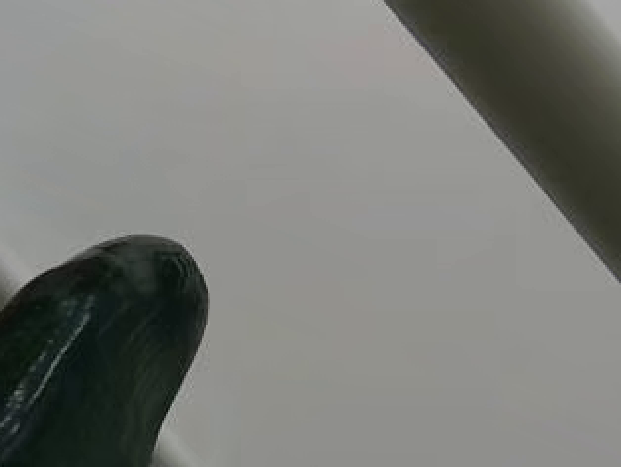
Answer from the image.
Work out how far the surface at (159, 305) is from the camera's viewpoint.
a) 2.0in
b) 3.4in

b) 3.4in

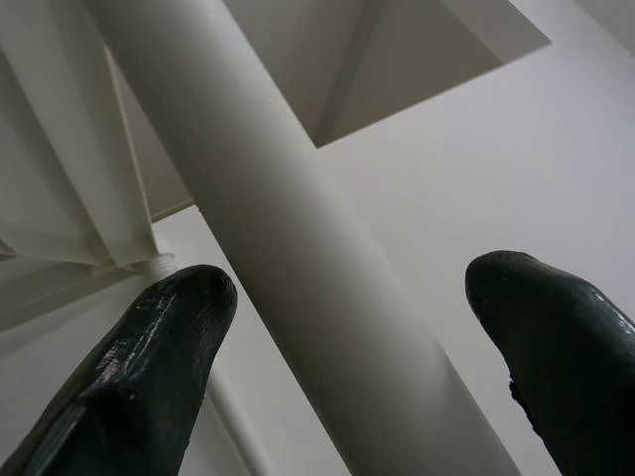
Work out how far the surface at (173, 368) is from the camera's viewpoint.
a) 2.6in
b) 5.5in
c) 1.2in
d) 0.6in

a) 2.6in

